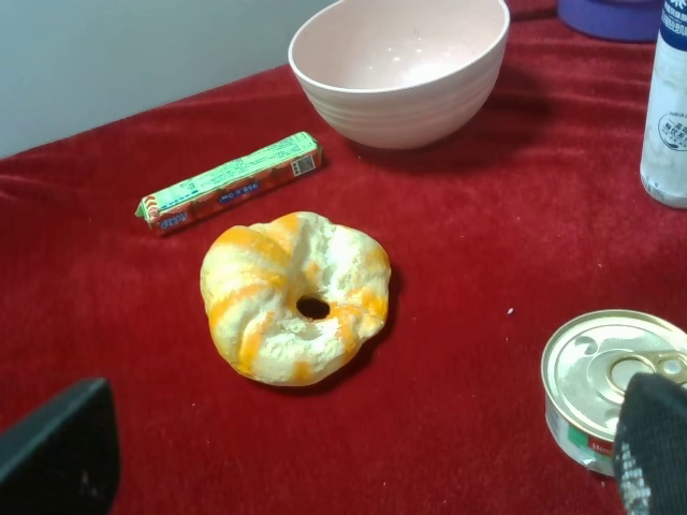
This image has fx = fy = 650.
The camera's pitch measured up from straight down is 46 deg.
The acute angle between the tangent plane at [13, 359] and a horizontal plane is 0 deg.
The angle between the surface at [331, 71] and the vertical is 22 deg.
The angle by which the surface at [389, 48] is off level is 62 deg.
